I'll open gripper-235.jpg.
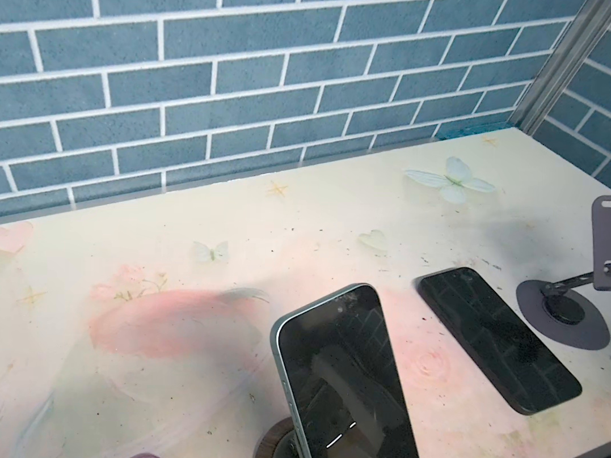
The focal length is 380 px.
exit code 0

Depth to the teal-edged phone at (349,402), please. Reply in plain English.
Seen from the camera, the teal-edged phone at (349,402) lies at a depth of 22.1 cm.
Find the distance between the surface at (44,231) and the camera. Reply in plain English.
The surface at (44,231) is at a depth of 38.6 cm.
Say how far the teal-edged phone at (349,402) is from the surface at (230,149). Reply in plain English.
Going straight from the teal-edged phone at (349,402) to the surface at (230,149) covers 39.9 cm.
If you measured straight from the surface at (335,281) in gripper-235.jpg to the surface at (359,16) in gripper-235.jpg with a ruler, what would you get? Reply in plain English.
A straight line from the surface at (335,281) in gripper-235.jpg to the surface at (359,16) in gripper-235.jpg would be 29.8 cm long.
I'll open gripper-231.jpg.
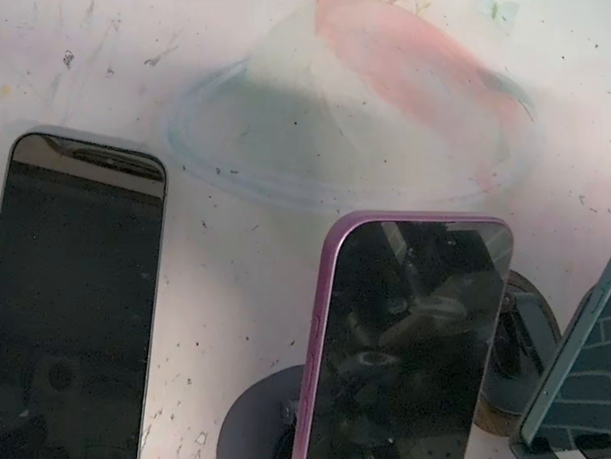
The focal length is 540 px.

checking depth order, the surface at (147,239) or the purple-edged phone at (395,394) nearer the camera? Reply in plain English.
Weighing the surface at (147,239) against the purple-edged phone at (395,394) for camera distance, the nearer is the purple-edged phone at (395,394).
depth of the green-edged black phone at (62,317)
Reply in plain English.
The camera sees the green-edged black phone at (62,317) at a depth of 23.4 cm.
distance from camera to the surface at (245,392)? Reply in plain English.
The surface at (245,392) has a depth from the camera of 26.7 cm.
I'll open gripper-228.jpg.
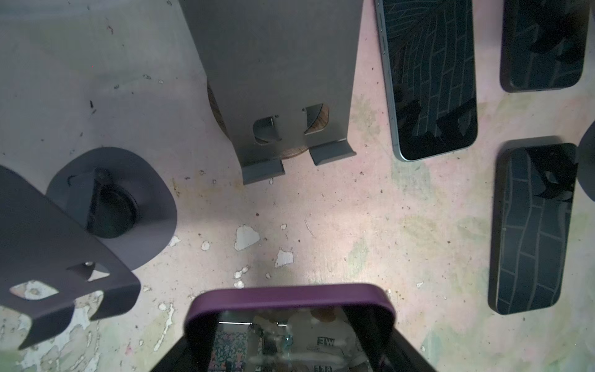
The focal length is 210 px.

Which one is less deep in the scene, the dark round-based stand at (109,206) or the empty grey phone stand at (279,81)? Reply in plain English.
Weighing the dark round-based stand at (109,206) against the empty grey phone stand at (279,81) for camera distance, the nearer is the empty grey phone stand.
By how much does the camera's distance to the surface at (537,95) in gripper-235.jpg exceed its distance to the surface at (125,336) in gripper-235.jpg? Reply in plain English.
The depth of the surface at (537,95) in gripper-235.jpg minus the depth of the surface at (125,336) in gripper-235.jpg comes out to 47.6 cm.
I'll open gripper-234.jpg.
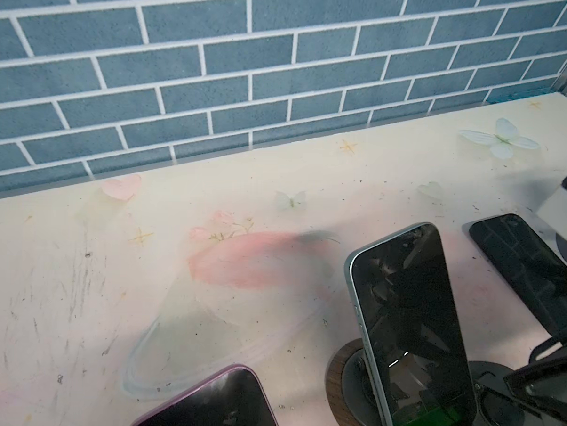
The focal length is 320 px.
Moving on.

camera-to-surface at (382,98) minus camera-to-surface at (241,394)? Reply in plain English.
Seen from the camera, the surface at (382,98) lies further off than the surface at (241,394) by about 42.0 cm.
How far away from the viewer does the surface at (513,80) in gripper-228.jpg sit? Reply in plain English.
In camera coordinates, the surface at (513,80) in gripper-228.jpg has a depth of 17.3 cm.
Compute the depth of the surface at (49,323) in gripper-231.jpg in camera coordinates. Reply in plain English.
The z-distance from the camera to the surface at (49,323) in gripper-231.jpg is 23.1 cm.
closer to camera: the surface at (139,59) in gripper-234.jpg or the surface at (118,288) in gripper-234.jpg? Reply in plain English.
The nearer to the camera, of the surface at (139,59) in gripper-234.jpg and the surface at (118,288) in gripper-234.jpg, is the surface at (118,288) in gripper-234.jpg.
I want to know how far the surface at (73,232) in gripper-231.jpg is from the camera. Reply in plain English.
The camera is separated from the surface at (73,232) in gripper-231.jpg by 24.2 cm.
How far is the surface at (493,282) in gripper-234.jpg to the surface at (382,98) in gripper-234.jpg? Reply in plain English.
Straight-line distance, the surface at (493,282) in gripper-234.jpg to the surface at (382,98) in gripper-234.jpg: 33.1 cm.
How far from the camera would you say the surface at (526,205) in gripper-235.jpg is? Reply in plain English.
The camera sees the surface at (526,205) in gripper-235.jpg at a depth of 62.4 cm.
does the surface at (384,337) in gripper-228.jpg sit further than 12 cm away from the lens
no
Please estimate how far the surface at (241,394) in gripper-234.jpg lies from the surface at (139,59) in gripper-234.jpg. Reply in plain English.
The surface at (241,394) in gripper-234.jpg and the surface at (139,59) in gripper-234.jpg sit about 39.4 cm from each other.
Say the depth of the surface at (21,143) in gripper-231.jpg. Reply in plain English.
The surface at (21,143) in gripper-231.jpg has a depth from the camera of 24.1 cm.
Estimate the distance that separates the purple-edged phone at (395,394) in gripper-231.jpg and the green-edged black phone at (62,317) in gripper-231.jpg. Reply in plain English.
The 3D distance between the purple-edged phone at (395,394) in gripper-231.jpg and the green-edged black phone at (62,317) in gripper-231.jpg comes to 14.7 cm.
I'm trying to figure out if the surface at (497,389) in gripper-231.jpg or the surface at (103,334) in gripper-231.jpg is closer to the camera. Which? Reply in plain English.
When the surface at (497,389) in gripper-231.jpg and the surface at (103,334) in gripper-231.jpg are compared by distance to the camera, the closer is the surface at (103,334) in gripper-231.jpg.
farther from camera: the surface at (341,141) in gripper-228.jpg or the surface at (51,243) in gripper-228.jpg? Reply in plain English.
When the surface at (341,141) in gripper-228.jpg and the surface at (51,243) in gripper-228.jpg are compared by camera distance, the farther is the surface at (341,141) in gripper-228.jpg.
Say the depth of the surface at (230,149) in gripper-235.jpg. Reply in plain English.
The distance from the camera to the surface at (230,149) in gripper-235.jpg comes out to 54.5 cm.
